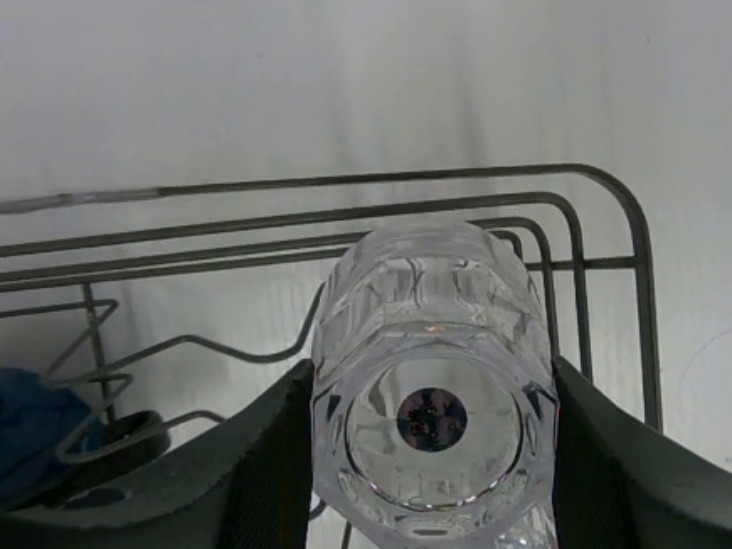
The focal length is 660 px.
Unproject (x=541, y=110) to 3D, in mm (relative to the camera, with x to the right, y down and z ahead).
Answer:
(73, -68, 270)

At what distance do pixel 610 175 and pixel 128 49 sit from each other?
206mm

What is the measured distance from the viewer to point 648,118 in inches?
10.47

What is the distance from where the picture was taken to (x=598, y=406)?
0.352 feet

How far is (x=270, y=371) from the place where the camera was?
0.29 metres

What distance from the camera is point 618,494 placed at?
0.260 ft

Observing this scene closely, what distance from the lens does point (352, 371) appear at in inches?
4.90

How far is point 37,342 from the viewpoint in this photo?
297 mm

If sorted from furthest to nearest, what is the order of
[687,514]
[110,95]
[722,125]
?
[110,95] > [722,125] > [687,514]

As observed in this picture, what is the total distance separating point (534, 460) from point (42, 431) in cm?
19.2

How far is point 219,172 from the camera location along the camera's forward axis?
28.4 cm

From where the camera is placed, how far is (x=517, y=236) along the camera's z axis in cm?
27.2

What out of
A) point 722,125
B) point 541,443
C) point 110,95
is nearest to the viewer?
point 541,443

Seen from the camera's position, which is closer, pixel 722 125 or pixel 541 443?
pixel 541 443

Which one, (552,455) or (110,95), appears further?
(110,95)

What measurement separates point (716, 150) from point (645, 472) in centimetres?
23.0

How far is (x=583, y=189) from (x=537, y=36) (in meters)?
0.07

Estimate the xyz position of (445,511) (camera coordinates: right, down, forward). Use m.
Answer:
(0.015, 0.046, 0.126)

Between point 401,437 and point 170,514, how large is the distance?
0.207 feet

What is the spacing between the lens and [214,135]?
0.28 metres

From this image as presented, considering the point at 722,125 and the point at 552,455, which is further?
the point at 722,125

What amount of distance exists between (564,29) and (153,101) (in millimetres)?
172

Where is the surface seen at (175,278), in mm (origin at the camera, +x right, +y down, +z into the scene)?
(-80, 2, 290)
